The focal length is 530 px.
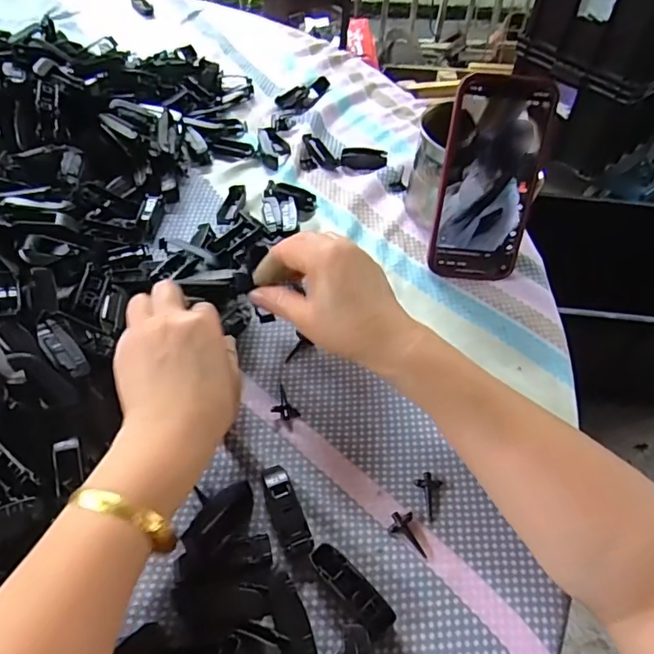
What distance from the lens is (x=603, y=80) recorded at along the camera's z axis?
1.572 m

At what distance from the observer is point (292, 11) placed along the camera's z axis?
207.3 centimetres

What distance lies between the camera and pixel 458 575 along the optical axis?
12.34 inches

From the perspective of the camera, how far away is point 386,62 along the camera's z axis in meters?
2.555

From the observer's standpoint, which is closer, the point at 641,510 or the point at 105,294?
the point at 641,510

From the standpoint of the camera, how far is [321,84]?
648mm

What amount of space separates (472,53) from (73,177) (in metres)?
2.551

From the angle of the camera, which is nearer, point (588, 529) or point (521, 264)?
point (588, 529)

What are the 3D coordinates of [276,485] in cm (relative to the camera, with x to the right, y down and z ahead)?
(-3.1, 9.7, 32.3)

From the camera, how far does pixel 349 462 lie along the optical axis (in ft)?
1.164

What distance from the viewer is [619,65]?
1527 mm

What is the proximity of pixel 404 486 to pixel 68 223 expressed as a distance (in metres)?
0.328

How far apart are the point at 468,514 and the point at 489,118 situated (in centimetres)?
29.4

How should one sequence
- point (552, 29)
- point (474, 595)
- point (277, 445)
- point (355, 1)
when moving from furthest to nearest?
point (355, 1) > point (552, 29) > point (277, 445) > point (474, 595)

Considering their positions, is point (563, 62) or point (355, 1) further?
point (355, 1)

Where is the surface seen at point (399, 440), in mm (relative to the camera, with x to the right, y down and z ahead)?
(51, 79, 368)

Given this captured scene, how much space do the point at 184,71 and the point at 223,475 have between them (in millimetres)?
476

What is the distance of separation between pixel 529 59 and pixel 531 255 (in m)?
1.557

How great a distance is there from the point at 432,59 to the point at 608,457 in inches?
105.85

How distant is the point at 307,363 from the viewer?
40.3cm

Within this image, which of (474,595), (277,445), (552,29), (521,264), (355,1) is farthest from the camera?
(355,1)

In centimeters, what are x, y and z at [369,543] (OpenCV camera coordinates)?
(2.6, 13.0, 31.9)

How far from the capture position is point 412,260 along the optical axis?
1.577ft
